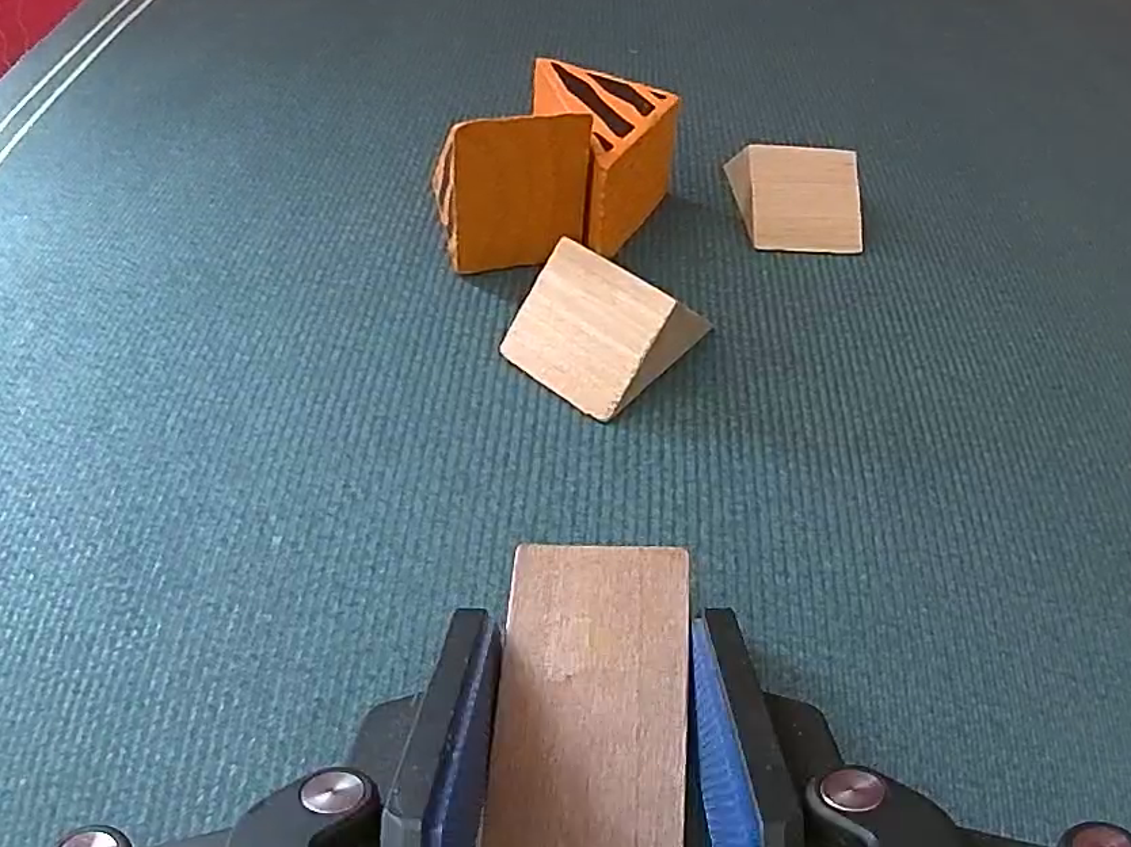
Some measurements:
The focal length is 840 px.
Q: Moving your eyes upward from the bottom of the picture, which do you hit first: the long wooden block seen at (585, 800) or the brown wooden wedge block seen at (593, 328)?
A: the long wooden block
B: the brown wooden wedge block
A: A: the long wooden block
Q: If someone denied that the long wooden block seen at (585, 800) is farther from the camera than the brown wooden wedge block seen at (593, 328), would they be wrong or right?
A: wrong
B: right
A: B: right
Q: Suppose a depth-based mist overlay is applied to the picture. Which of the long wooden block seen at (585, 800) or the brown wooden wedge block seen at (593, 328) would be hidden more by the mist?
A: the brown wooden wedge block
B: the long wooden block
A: A: the brown wooden wedge block
